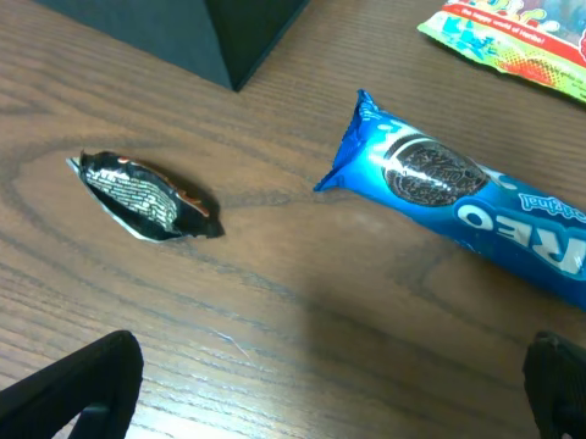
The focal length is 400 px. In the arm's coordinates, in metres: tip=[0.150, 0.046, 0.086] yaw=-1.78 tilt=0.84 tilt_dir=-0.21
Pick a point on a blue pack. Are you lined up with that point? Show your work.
Blue pack: pixel (529, 226)
Where the gripper would land if lowered straight down: (330, 376)
Gap right in the image ≈ 0.085 m
Gap up in the image ≈ 0.059 m
Image right, in the arm's axes = (cos(yaw), sin(yaw)) = (cos(-1.78), sin(-1.78)) = (-0.208, -0.978)
Image up, in the arm's axes = (-sin(yaw), cos(yaw)) = (0.978, -0.208)
Move = gap right × image right + gap up × image up = 0.085 × (-0.208, -0.978) + 0.059 × (0.978, -0.208) = (0.040, -0.095) m
New position = tip + move = (0.150, 0.046) + (0.040, -0.095) = (0.190, -0.049) m
Distance to move = √(0.040² + (-0.095)²) = 0.103 m
Lined up (within 0.02 m)? 0.103 ≥ 0.02, so no
